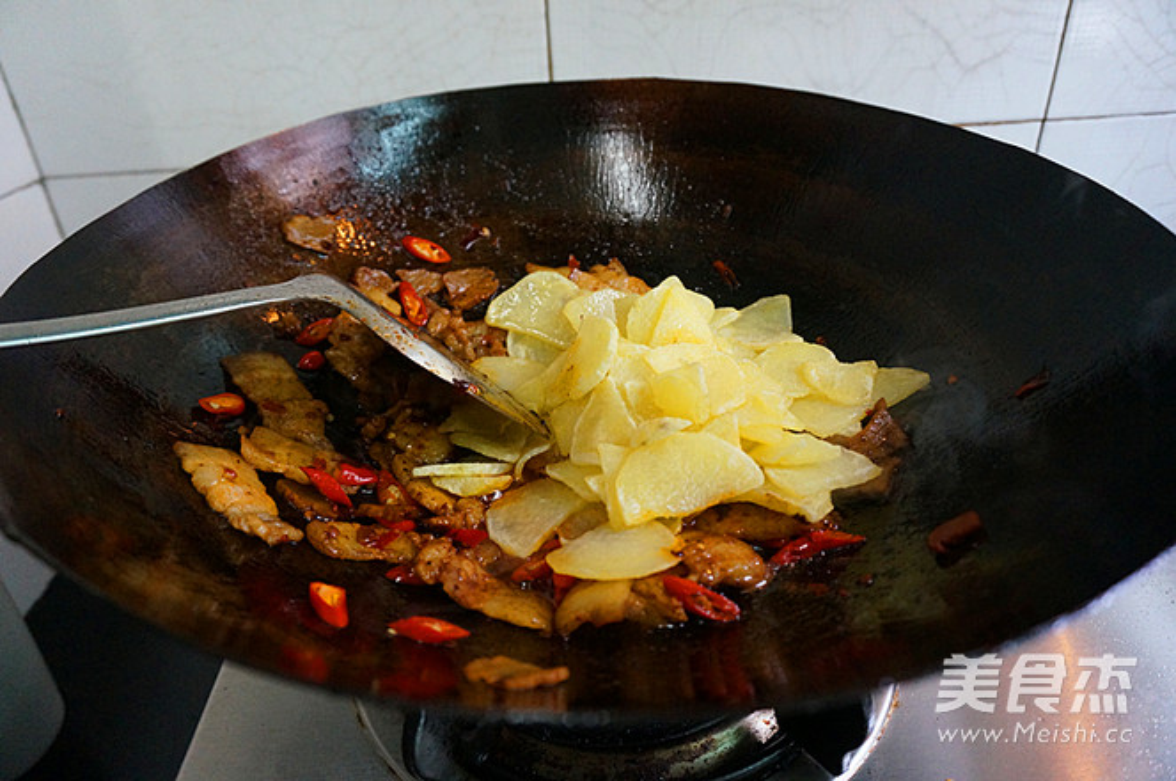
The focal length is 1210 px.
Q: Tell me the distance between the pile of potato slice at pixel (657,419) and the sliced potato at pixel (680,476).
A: 2.1 centimeters
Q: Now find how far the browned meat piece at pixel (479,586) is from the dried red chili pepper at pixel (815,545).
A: 10.7 centimeters
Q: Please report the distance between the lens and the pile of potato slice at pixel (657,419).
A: 39.7 centimeters
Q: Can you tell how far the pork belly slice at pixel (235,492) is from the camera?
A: 38.6 centimeters
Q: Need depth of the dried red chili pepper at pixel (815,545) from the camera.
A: 38.6 centimeters
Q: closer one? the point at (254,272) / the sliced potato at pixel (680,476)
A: the sliced potato at pixel (680,476)
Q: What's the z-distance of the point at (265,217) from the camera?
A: 48.3 centimeters
